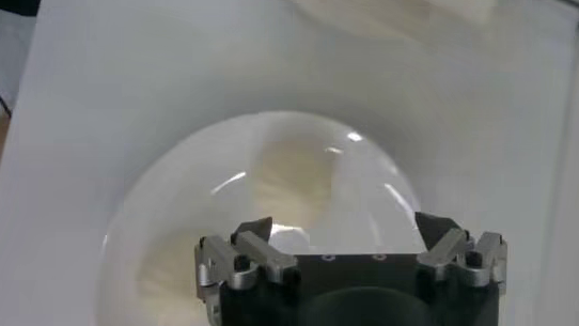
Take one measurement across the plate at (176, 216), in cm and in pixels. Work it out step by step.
Real size ~ 27.7 cm
Edge pixels: (100, 267), (391, 160)
Apparent size = sqrt((391 - 100)**2 + (267 - 160)**2) = 310 px
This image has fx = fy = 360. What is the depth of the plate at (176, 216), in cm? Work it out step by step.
Distance = focal length * real size / apparent size = 360 * 27.7 / 310 = 32.2 cm
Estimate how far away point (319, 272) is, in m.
0.154
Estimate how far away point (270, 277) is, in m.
0.150
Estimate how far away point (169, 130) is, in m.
0.324
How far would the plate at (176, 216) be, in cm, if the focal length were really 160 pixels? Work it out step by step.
Distance = focal length * real size / apparent size = 160 * 27.7 / 310 = 14.3 cm
